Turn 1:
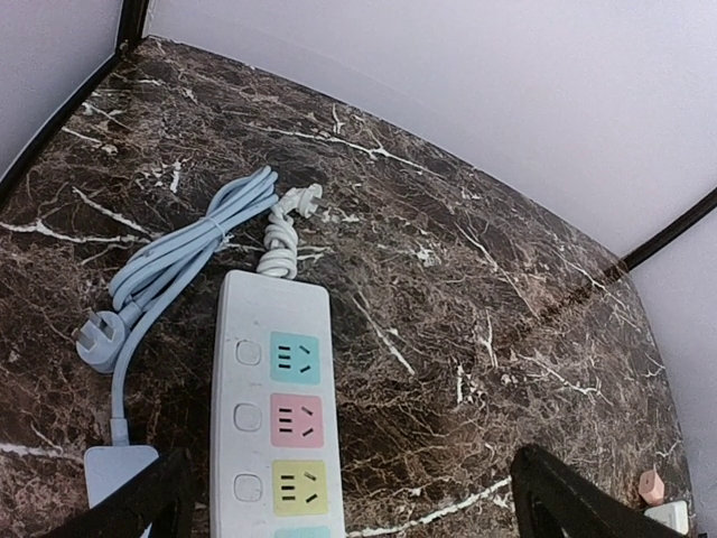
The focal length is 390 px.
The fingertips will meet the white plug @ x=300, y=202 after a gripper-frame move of 0.047 metres to the left, 0.005 metres up and 0.271 metres forward.
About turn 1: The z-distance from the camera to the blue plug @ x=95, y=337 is 0.197 metres.
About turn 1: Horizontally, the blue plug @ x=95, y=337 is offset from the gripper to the left.
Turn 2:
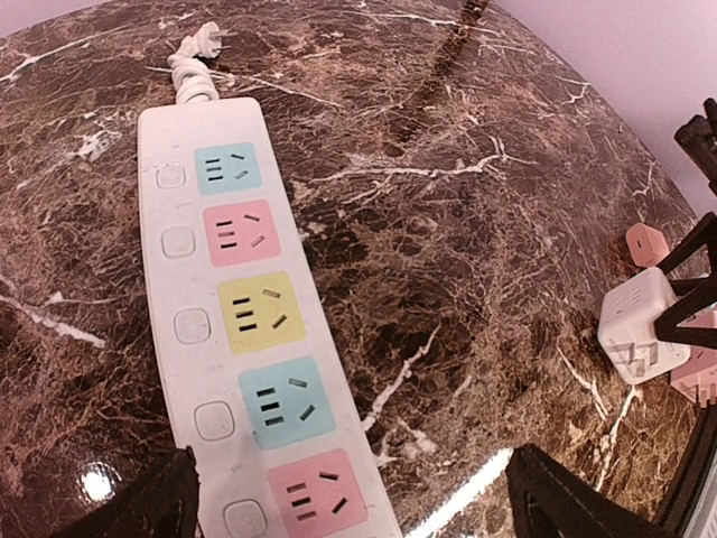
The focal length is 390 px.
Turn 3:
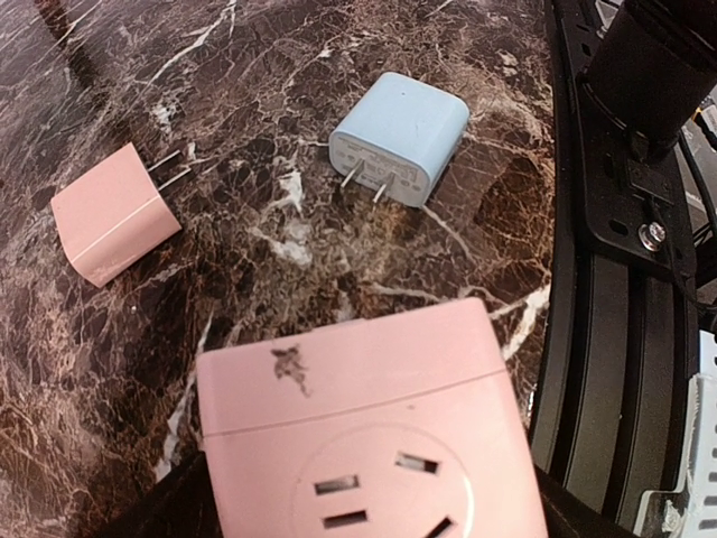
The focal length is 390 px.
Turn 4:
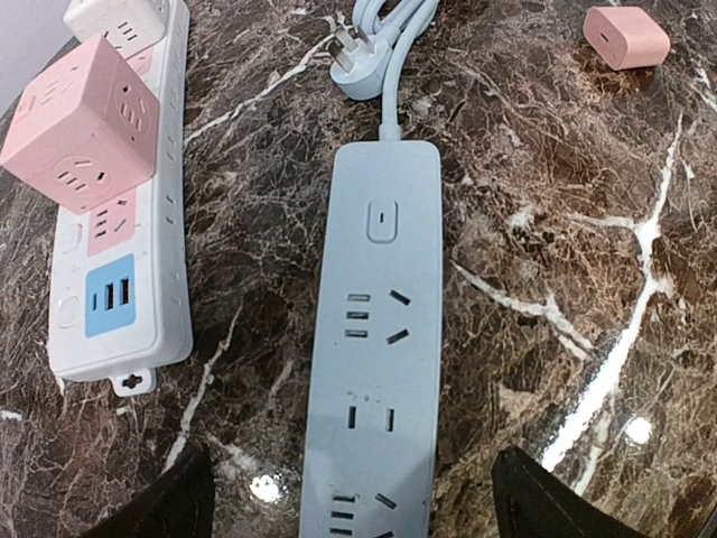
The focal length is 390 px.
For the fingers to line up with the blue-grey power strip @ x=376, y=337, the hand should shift 0.006 metres to the right.
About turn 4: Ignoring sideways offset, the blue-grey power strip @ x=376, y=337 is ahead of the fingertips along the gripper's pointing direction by 0.046 metres.
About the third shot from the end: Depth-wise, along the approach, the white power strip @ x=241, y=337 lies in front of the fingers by 0.070 metres.
